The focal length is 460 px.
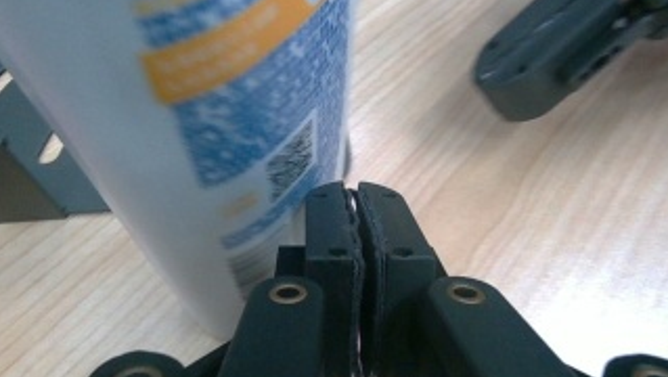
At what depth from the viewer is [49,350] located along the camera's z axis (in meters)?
0.126

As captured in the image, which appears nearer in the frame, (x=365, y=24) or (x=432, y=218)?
(x=432, y=218)

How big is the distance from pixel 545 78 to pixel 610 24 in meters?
0.021

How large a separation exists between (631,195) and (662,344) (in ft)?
0.170

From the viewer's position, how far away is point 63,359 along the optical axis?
12.5cm

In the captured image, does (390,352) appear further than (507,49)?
No

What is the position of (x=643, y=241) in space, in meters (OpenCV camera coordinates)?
(0.101, 0.018, 0.153)

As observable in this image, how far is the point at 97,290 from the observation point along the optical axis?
0.450 feet

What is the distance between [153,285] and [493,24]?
0.183 metres

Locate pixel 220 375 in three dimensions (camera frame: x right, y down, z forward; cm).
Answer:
(-1.4, 2.3, 5.4)

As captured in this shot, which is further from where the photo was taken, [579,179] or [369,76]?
[369,76]

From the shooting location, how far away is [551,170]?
16.8cm

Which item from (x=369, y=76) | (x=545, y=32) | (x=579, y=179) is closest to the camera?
(x=545, y=32)

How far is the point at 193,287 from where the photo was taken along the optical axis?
0.300 ft

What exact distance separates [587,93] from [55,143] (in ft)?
0.690

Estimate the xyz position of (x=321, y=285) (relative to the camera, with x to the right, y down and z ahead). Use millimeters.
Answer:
(-2, 17, 77)

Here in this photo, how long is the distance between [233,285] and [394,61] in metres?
0.136

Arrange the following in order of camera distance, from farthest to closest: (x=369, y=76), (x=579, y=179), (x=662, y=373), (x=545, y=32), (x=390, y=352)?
(x=369, y=76) > (x=579, y=179) > (x=545, y=32) > (x=390, y=352) > (x=662, y=373)

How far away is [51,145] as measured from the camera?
167 millimetres

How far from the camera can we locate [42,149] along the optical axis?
16.5 centimetres

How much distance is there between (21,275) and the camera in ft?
0.455

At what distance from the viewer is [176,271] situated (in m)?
0.093

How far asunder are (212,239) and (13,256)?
3.74 inches
